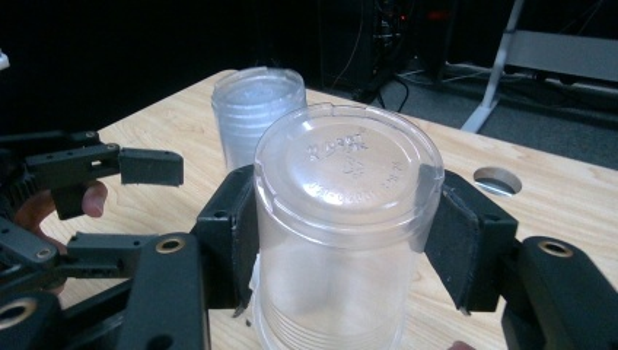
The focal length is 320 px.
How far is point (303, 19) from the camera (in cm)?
148.6
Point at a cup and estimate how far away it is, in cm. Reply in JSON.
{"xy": [349, 180], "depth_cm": 8.4}
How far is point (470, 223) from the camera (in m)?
0.076
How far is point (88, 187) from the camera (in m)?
0.211
